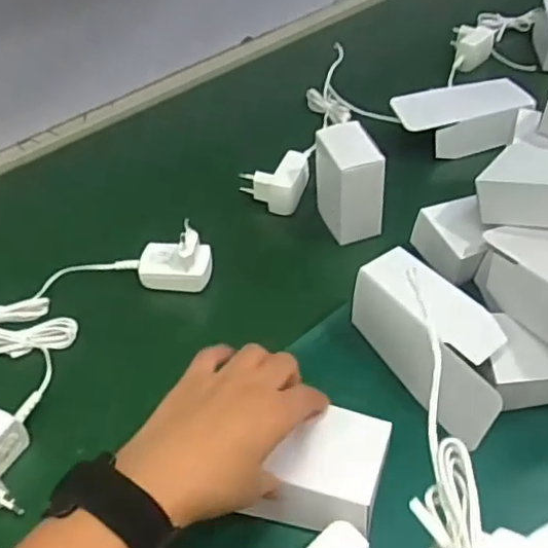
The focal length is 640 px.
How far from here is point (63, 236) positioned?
81.2 cm

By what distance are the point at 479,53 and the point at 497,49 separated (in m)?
0.09

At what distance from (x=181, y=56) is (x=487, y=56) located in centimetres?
41.0

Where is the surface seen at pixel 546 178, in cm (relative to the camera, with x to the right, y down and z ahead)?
(20.5, -7.2, 47.3)

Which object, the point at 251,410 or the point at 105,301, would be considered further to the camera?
the point at 105,301

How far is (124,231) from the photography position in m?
0.84

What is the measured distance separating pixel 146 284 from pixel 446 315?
0.26 m

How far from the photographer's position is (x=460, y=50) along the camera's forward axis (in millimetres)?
807

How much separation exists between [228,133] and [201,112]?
0.145 ft

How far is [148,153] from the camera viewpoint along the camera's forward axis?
839 mm

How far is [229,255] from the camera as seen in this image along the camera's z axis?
2.785 feet

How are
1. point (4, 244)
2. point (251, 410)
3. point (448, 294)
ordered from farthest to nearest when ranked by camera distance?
1. point (4, 244)
2. point (448, 294)
3. point (251, 410)

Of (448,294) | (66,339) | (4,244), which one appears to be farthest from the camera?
(4,244)

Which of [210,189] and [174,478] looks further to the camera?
[210,189]

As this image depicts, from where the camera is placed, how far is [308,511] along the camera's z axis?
1.258 ft

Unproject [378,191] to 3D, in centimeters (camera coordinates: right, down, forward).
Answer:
(9.3, -7.3, 56.3)

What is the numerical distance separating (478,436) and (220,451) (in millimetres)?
198

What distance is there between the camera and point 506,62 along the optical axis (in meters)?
0.85

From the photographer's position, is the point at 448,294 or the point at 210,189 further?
the point at 210,189

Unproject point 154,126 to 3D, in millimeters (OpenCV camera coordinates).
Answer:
(-155, -191, 834)

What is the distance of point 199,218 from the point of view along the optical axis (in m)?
0.85

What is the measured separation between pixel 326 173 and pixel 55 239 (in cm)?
40.0

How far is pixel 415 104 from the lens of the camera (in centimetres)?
69.8
